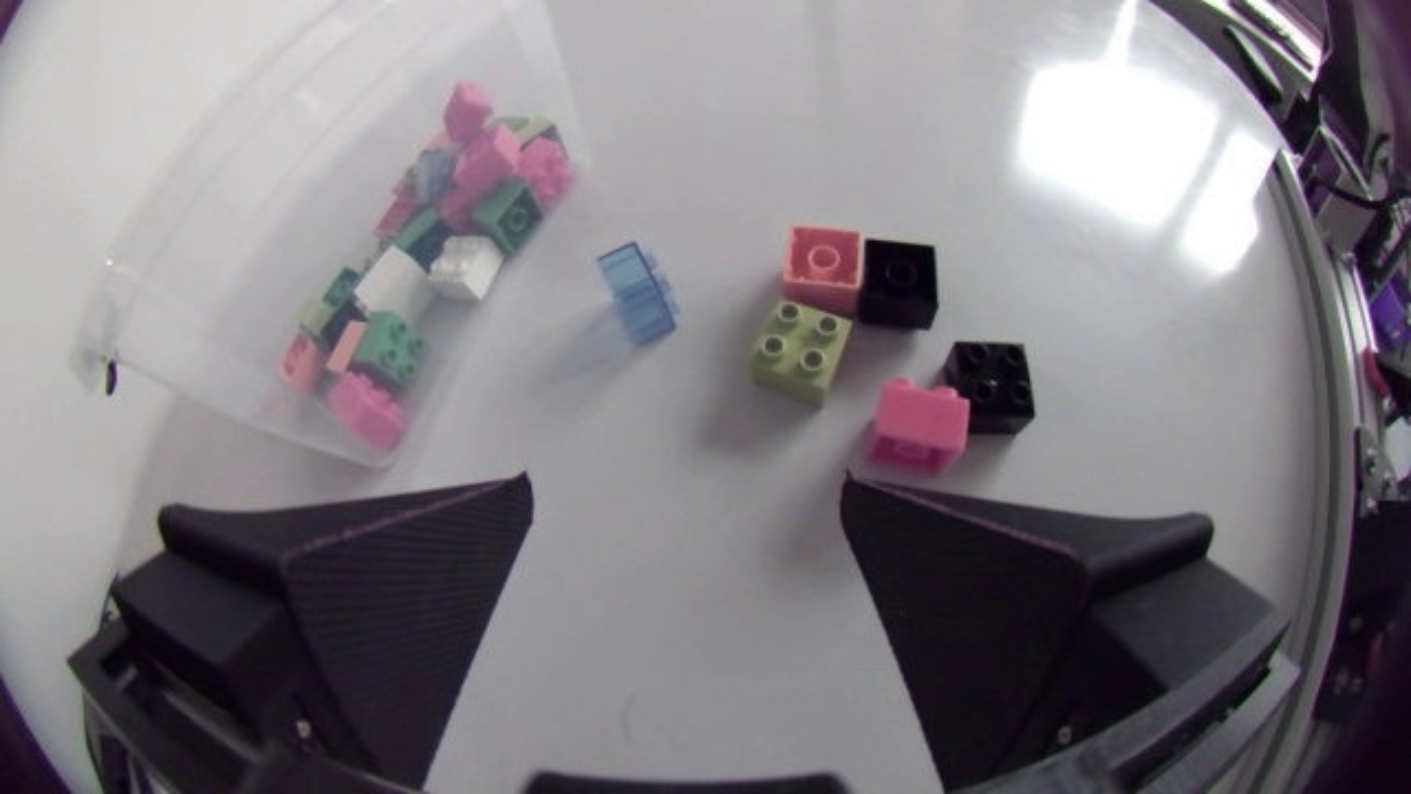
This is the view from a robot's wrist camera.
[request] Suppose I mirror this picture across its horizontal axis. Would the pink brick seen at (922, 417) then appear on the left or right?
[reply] right
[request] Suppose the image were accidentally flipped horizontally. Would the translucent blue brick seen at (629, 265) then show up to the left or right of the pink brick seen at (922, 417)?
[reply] right
